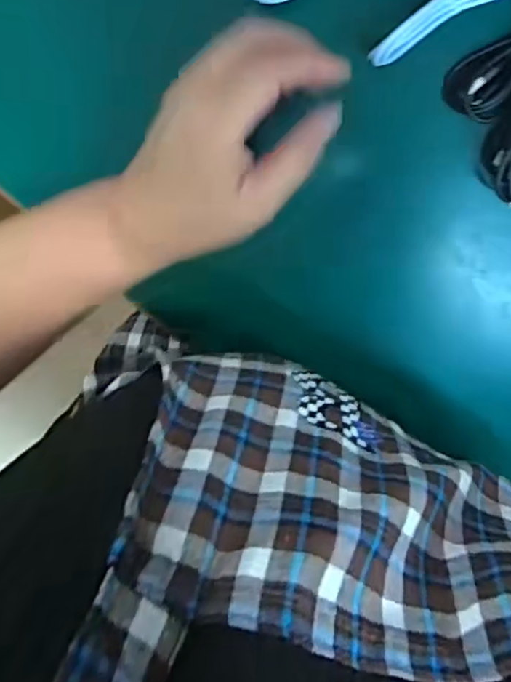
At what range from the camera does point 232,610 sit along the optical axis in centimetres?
21.1

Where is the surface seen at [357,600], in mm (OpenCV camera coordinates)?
(41, 85, 236)

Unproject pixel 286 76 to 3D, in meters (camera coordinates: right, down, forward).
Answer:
(0.015, -0.129, 0.260)

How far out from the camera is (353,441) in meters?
0.281

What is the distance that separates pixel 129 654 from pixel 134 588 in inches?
0.62

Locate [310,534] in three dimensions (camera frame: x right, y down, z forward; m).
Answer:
(0.024, 0.061, 0.232)

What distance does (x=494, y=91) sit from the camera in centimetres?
29.3

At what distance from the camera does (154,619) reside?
0.655 feet

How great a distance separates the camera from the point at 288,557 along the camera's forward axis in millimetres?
224

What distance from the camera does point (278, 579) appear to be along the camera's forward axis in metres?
0.219

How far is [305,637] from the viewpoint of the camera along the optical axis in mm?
217

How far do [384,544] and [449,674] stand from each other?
0.143ft

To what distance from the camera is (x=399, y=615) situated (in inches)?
9.51

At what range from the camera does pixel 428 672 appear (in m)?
0.227

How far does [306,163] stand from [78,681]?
0.211 meters

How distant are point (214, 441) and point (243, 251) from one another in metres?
0.283

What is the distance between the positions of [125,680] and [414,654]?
100 millimetres

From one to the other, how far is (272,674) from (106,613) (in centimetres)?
5.5
